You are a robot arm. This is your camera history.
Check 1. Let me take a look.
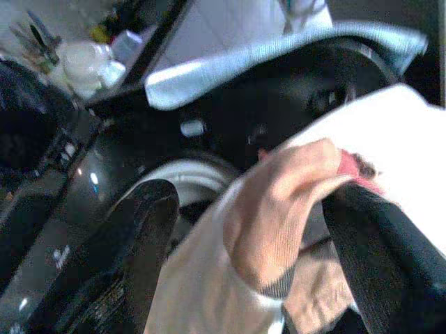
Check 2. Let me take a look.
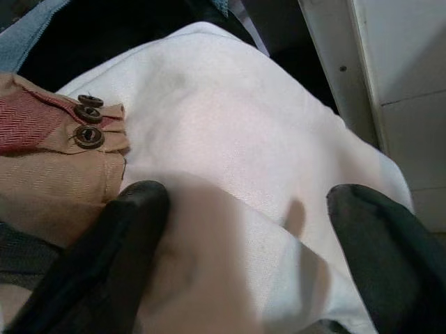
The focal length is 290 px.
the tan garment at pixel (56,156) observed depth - 10 cm.
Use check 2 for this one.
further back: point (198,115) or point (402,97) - Point (402,97).
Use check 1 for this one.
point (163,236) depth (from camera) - 9 cm.
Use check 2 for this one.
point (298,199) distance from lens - 14 cm.
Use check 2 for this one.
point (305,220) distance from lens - 13 cm.
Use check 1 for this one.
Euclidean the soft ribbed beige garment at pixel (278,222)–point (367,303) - 3 cm.
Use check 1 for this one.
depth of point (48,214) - 38 cm.
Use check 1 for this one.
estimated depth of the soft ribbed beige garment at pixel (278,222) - 10 cm.
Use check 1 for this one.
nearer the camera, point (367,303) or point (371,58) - Point (367,303).
